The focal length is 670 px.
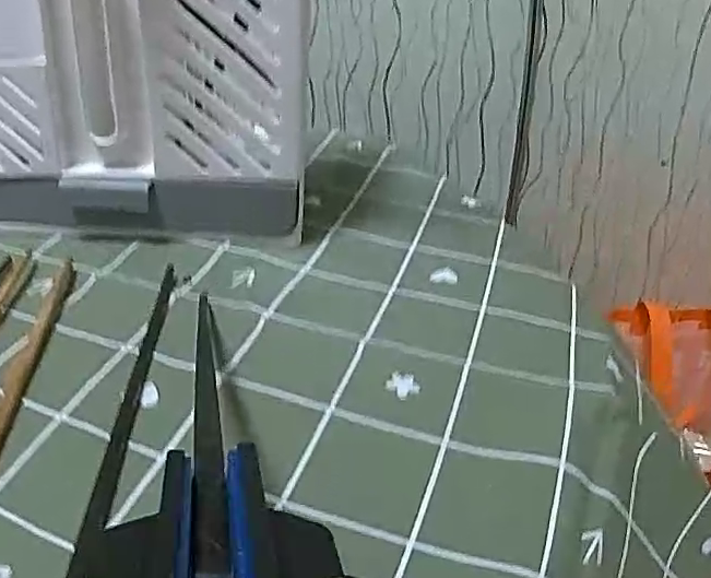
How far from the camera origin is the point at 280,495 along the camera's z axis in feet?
0.760

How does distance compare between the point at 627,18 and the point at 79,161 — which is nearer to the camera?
the point at 79,161

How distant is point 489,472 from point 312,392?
8.1 centimetres

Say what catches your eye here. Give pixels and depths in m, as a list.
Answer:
- holder (98, 83): 0.323 m

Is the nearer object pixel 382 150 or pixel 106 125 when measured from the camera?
pixel 106 125

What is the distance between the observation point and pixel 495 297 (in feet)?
1.149

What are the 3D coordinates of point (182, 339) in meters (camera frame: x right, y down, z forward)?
(-0.078, 0.023, 0.299)

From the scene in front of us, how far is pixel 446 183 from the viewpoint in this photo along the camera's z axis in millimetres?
471

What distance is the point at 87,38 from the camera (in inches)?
12.15

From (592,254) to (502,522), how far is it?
616 mm

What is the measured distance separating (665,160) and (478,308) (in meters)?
0.491

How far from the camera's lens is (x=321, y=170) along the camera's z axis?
0.470m

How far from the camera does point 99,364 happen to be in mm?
279

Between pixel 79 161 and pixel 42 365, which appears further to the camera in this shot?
pixel 79 161

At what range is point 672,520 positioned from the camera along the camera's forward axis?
27.6 cm

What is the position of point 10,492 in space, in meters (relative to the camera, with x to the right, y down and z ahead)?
(-0.124, 0.075, 0.214)

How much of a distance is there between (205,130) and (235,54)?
0.148 ft

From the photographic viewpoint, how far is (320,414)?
0.880ft
